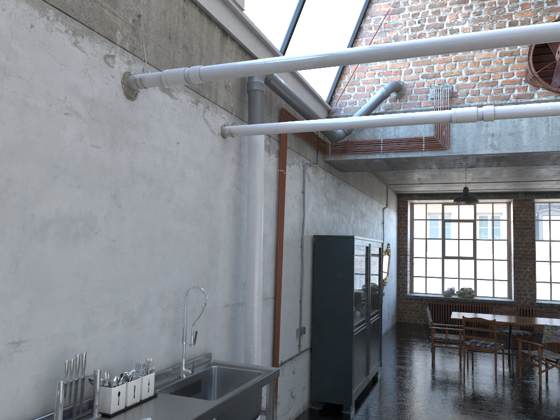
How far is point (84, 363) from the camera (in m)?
2.510
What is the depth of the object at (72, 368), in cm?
244.4
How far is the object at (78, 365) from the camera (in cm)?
248.1
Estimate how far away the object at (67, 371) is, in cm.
241.1
